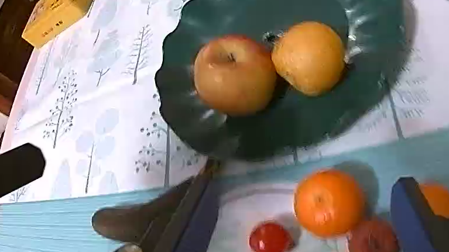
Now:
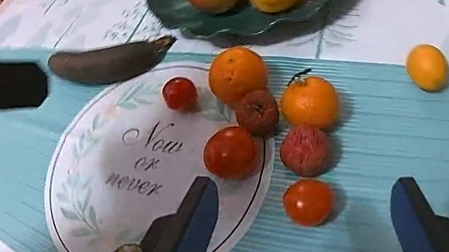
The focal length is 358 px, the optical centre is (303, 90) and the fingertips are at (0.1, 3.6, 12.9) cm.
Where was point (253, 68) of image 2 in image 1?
[349, 201]
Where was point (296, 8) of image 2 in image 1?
[346, 78]
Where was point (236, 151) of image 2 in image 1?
out of view
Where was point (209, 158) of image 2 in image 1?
out of view
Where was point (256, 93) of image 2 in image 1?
[364, 228]
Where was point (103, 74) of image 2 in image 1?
[162, 230]
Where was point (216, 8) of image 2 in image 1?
[253, 110]
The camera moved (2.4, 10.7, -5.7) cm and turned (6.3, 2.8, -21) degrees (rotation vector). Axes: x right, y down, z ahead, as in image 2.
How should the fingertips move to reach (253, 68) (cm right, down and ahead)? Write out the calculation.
Match in image 1: (349, 201)
Lens distortion: small
Without the rotation = (349, 201) rotated by (-6.3, -2.8, 21) degrees = (281, 251)
Parallax in y = 251 - 68 = 183 px
Pixels from centre = 251 - 90 = 161 px
Depth = (focal length × move down - pixels from centre × move ahead) / parallax = (358 × 10.7 - 161 × (-5.7)) / 183 = (3830.6 - (-917.7)) / 183 = 4748.3 / 183 = 25.9 cm
Right of the camera = (x - centre x) × depth / focal length = (253 - 303) × 25.9 / 358 = -3.6 cm
Down from the camera = (y - centre y) × depth / focal length = (68 - 90) × 25.9 / 358 = -1.6 cm
Offset = (right, down, depth) - fingertips = (-3.6, -1.6, 25.9) - (0.1, 3.6, 12.9) = (-3.7, -5.2, 13.0) cm
Between the fingers? no
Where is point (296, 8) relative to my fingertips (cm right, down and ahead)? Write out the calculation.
Match in image 1: (346, 78)
Lens distortion: small
Without the rotation = (346, 78) rotated by (-6.3, -2.8, 21) degrees = (323, 130)
Parallax in y = 130 - 8 = 122 px
Pixels from centre = 130 - 90 = 40 px
Depth = (focal length × move down - pixels from centre × move ahead) / parallax = (358 × 10.7 - 40 × (-5.7)) / 122 = (3830.6 - (-228)) / 122 = 4058.6 / 122 = 33.3 cm
Right of the camera ≈ -0.7 cm
Down from the camera ≈ -7.8 cm
Offset = (right, down, depth) - fingertips = (-0.7, -7.8, 33.3) - (0.1, 3.6, 12.9) = (-0.8, -11.4, 20.4) cm
Between the fingers? no
